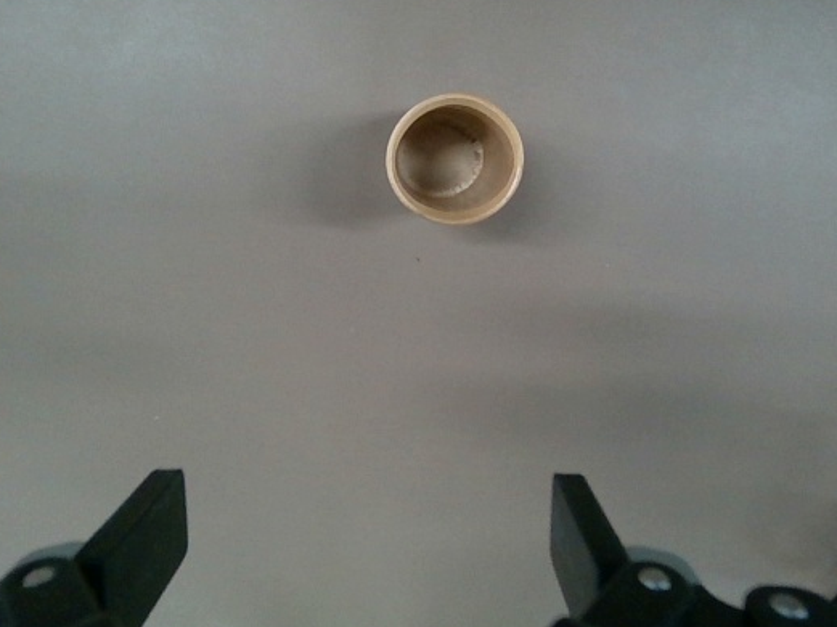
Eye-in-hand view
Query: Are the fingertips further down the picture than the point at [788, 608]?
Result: No.
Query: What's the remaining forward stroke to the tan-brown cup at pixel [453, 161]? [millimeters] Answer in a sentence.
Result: The forward distance from the fingertips along the tool axis to the tan-brown cup at pixel [453, 161] is 344 millimeters.
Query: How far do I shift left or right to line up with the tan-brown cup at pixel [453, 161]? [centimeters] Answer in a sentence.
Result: I need to move sideways to line up with the tan-brown cup at pixel [453, 161], and the move is 4.3 centimeters right.
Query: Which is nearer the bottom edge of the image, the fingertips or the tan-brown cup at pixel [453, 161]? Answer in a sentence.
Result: The fingertips are nearer the bottom of the image than the tan-brown cup at pixel [453, 161].
